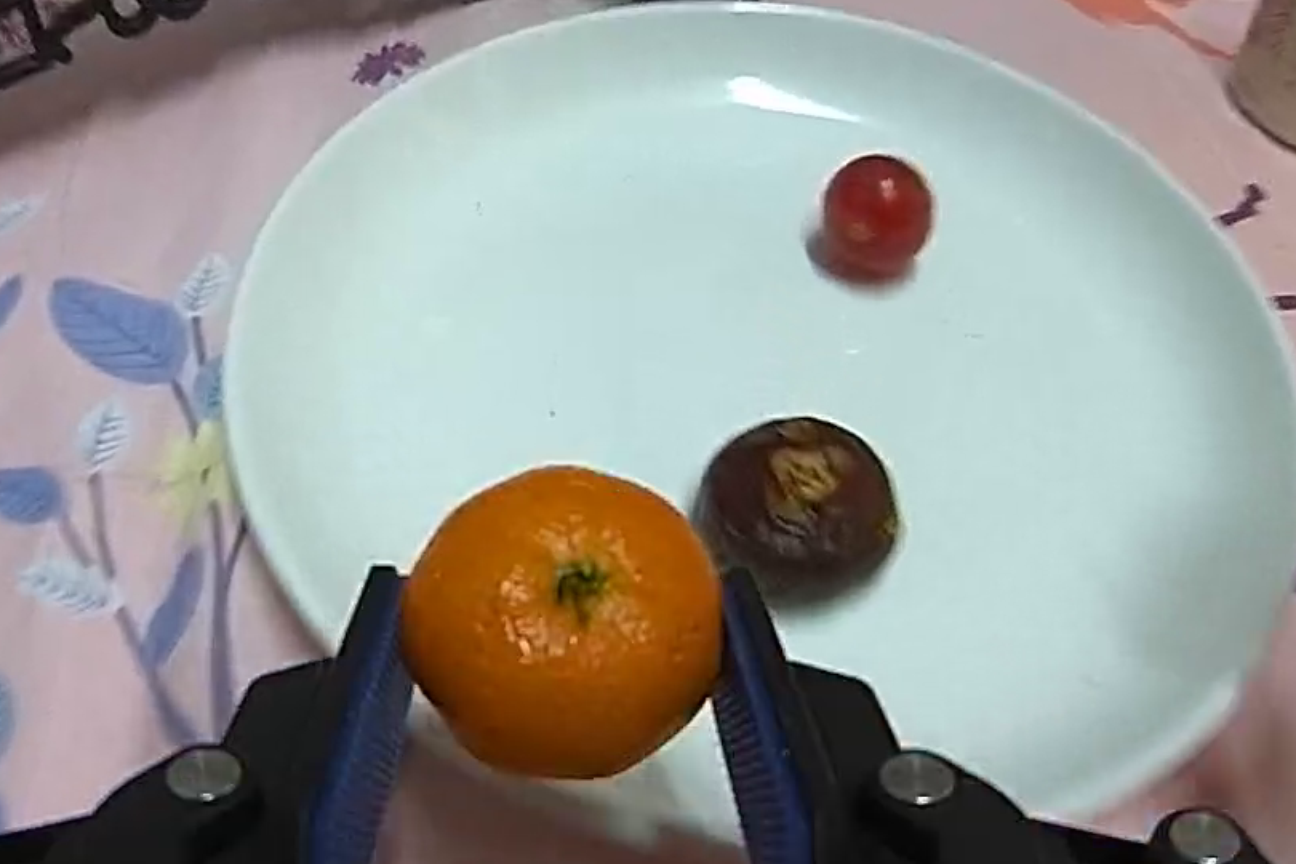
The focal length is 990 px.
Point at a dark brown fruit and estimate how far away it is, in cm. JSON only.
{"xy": [791, 498], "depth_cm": 18.2}
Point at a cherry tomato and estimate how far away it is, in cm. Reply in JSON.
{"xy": [879, 208], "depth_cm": 23.9}
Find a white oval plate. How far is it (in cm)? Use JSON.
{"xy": [551, 253], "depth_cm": 26.2}
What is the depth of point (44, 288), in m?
0.255
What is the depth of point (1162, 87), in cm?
33.9
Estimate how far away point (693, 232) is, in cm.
26.7
